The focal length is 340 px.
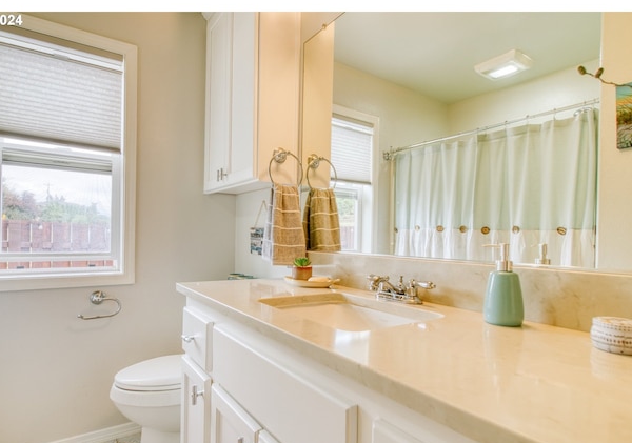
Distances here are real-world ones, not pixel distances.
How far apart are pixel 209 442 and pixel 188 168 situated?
1.54m

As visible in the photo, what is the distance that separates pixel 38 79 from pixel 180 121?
70 centimetres

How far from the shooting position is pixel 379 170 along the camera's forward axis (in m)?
1.36

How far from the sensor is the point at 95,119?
182cm

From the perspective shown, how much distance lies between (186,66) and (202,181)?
0.72 meters

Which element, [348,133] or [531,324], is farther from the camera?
[348,133]

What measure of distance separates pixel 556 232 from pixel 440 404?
681mm

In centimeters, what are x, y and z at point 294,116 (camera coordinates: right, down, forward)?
(-11, -53, 167)

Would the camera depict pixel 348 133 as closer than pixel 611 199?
No

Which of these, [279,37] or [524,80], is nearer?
[524,80]

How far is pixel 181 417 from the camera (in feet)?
4.29

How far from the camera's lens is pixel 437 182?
1158 mm

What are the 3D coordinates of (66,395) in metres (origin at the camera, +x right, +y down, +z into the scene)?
(-1.29, 0.90, 1.72)

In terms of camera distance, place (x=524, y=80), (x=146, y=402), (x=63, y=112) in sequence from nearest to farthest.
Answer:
(x=524, y=80) < (x=146, y=402) < (x=63, y=112)

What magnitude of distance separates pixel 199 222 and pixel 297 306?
48.7 inches

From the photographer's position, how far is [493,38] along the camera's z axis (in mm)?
1041

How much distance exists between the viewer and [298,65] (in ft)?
5.61

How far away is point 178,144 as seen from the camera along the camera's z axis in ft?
6.80

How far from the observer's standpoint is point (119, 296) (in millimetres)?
1867

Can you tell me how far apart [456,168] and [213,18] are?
5.91 ft

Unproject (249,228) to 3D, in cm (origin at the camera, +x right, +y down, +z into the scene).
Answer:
(-42, 5, 212)

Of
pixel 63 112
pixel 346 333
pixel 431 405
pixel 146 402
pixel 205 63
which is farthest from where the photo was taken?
pixel 205 63

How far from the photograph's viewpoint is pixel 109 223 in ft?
6.28
